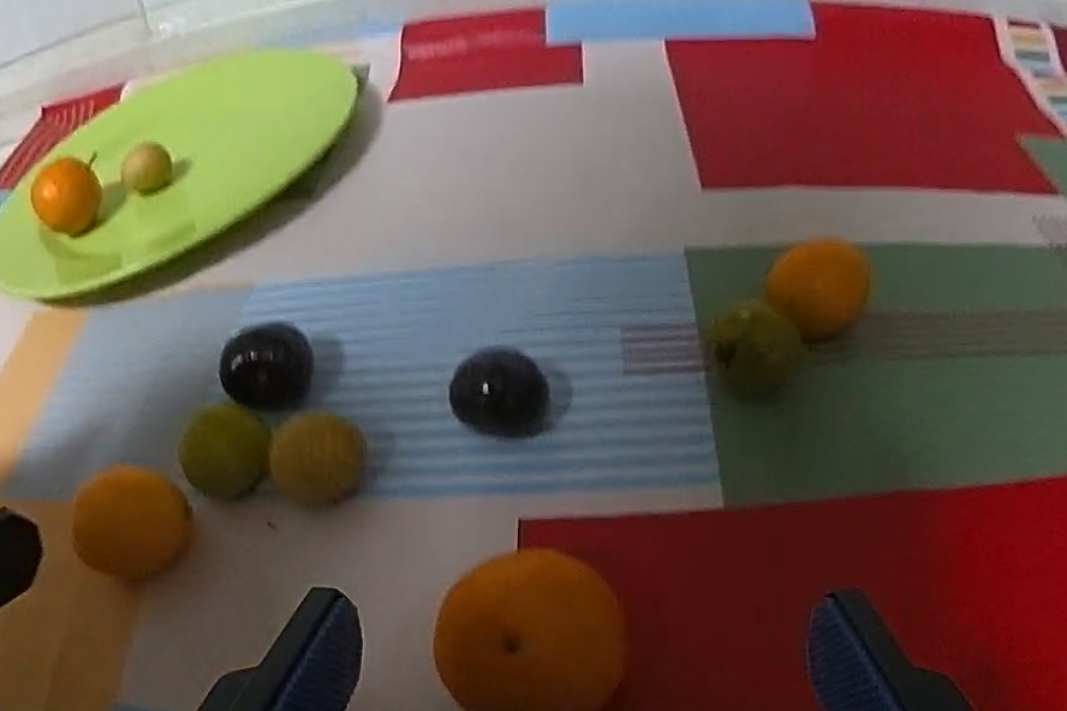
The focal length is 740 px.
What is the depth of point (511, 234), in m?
0.27
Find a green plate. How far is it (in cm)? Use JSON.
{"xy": [243, 123], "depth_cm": 34.9}
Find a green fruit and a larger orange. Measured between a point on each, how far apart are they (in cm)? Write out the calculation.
Green fruit: pixel (756, 351), depth ≈ 20.2 cm
Larger orange: pixel (529, 638), depth ≈ 13.9 cm
Offset in the image plane ≈ 8.4 cm
Depth offset = 20.2 - 13.9 = 6.3 cm
Total distance = √(offset in the image plane² + depth offset²) = √(8.4² + 6.3²) = 10.5 cm
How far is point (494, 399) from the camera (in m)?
0.20
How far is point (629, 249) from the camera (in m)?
0.26
